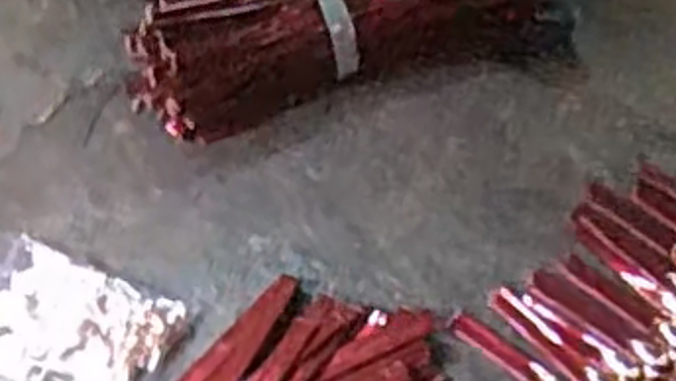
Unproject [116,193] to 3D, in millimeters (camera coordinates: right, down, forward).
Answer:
(-132, 2, 685)

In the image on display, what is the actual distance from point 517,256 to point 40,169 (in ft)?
0.95

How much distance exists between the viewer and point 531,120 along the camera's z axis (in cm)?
68.2

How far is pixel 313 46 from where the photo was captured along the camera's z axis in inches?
27.38

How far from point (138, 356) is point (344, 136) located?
0.18 meters

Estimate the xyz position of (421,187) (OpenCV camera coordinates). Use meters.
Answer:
(0.048, -0.001, 0.667)

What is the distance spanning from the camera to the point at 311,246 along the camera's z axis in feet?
2.14

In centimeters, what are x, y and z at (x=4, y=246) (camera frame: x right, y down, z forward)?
(-19.3, 3.2, 66.0)

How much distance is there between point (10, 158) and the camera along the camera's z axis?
2.292 feet

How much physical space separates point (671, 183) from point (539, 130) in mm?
79

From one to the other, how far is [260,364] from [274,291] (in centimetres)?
4.9

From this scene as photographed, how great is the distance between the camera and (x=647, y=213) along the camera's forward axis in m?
0.65

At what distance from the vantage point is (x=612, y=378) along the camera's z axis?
0.60 metres

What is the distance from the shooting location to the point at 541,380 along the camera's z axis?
601 mm

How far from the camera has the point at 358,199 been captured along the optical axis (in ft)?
2.19

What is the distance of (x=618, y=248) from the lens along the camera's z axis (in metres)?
0.64

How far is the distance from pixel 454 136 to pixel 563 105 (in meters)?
0.07
